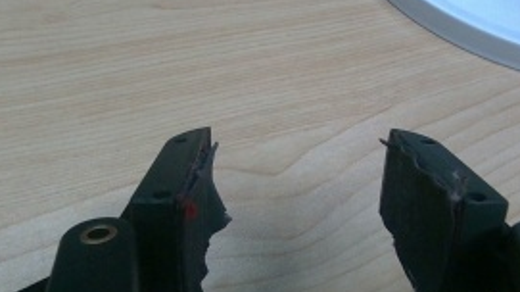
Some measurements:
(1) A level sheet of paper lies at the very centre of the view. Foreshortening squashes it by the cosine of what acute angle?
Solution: 36 degrees
